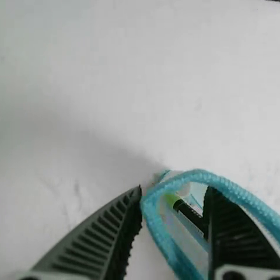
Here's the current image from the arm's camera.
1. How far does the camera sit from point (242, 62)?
about 32.6 cm
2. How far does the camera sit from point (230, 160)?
about 30.1 cm
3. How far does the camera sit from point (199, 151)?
about 30.4 cm
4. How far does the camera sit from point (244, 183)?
about 29.6 cm
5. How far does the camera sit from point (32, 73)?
about 32.7 cm
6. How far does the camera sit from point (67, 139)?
about 30.9 cm
